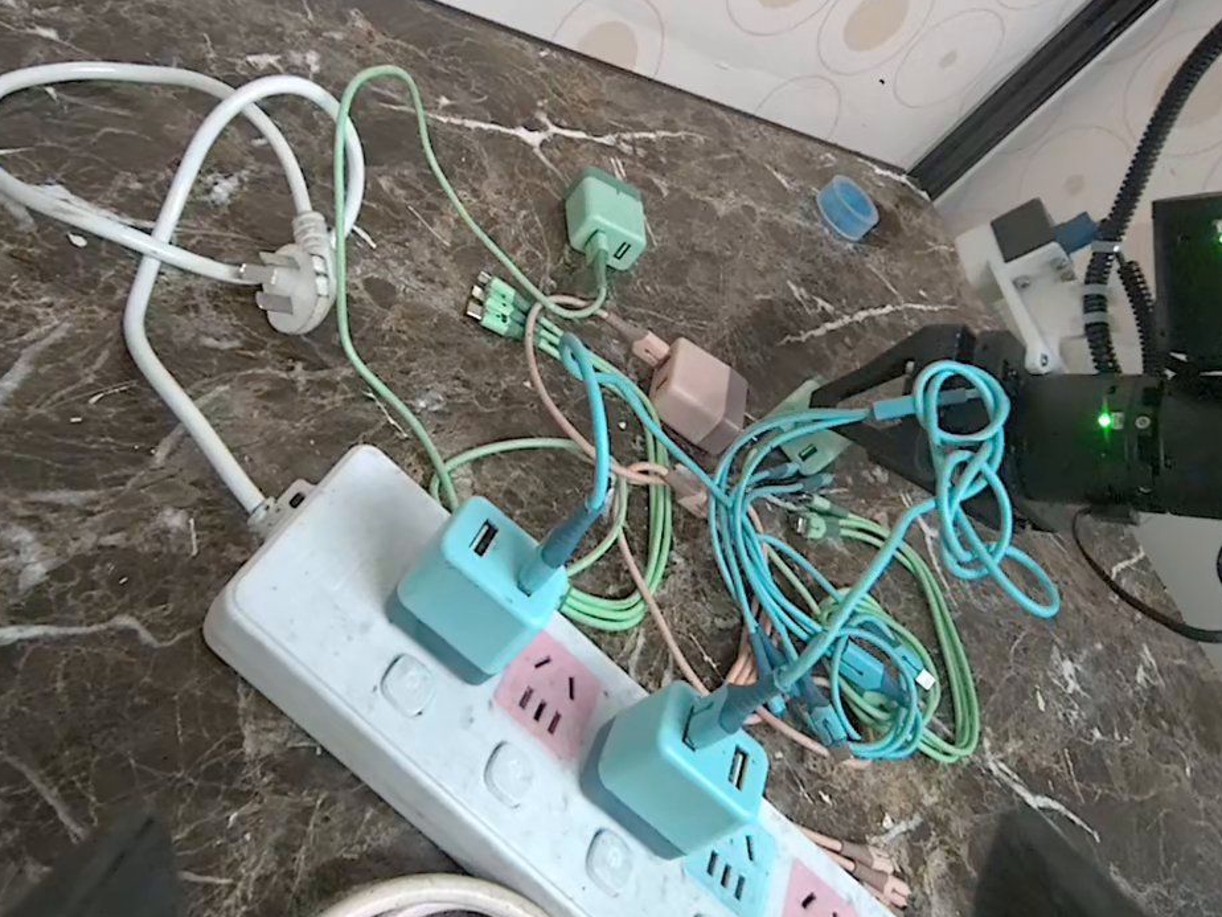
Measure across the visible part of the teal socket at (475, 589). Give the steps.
Physical size ≈ 3.9 cm
Edge pixels: (427, 549), (533, 638)
Size in pixels = √((533 - 427)² + (638 - 549)²) = 138 px
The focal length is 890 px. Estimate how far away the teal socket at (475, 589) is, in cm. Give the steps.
Distance = focal length · physical size / size in pixels = 890 · 3.9 / 138 = 25.2 cm
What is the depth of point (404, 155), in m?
0.463
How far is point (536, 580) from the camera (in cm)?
25.9
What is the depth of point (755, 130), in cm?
72.8
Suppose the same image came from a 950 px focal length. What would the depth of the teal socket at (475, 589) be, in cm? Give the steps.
Distance = focal length · physical size / size in pixels = 950 · 3.9 / 138 = 26.8 cm
